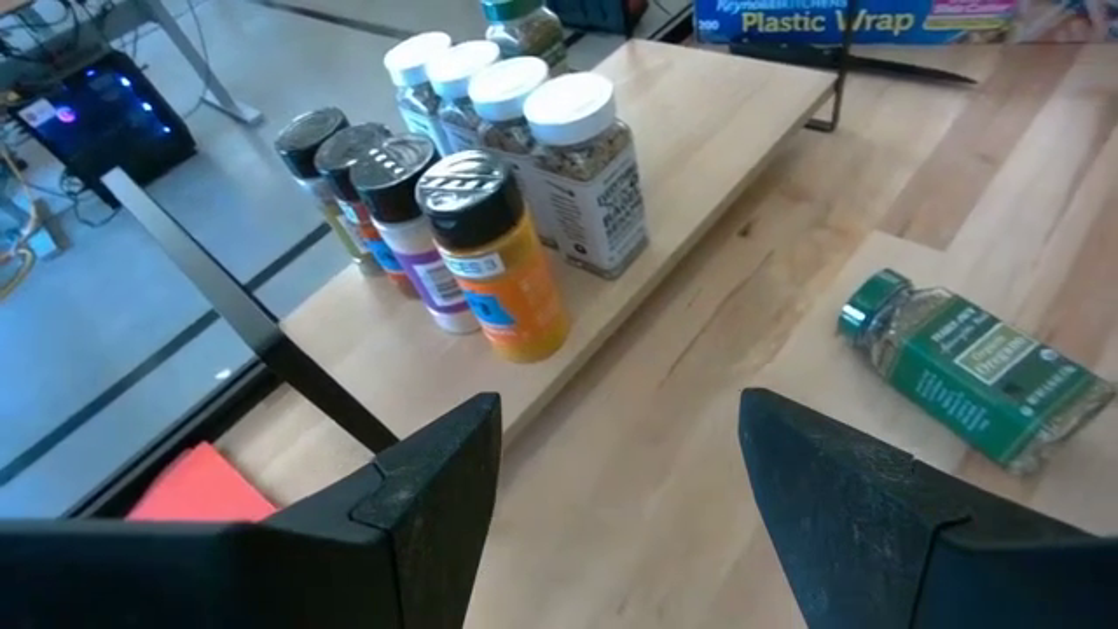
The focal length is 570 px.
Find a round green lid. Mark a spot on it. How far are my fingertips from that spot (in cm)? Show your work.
Where the fingertips would meet: pixel (615, 418), depth ≈ 11.0 cm
Round green lid: pixel (886, 280), depth ≈ 29.8 cm
Ahead = object depth − fingertip depth = 29.8 − 11.0 = 18.8 cm
Right of the fingertips ≈ 16.1 cm
Down from the fingertips ≈ -3.9 cm
Straight-line distance = √(ahead² + right² + down²) = √(18.8² + 16.1² + (-3.9)²) = 25.1 cm
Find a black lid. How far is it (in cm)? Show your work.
Location: (467, 193)
Edges: (432, 217), (511, 177)
Apparent size = √((511 − 432)² + (217 − 177)²) = 89 px
Physical size ≈ 3.8 cm
Distance = focal length × physical size ÷ apparent size = 570 × 3.8 ÷ 89 = 24.3 cm
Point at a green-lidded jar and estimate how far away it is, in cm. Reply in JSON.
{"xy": [1010, 393], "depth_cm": 24.3}
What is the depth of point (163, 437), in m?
0.385
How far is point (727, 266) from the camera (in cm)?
38.2
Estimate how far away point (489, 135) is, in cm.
31.5
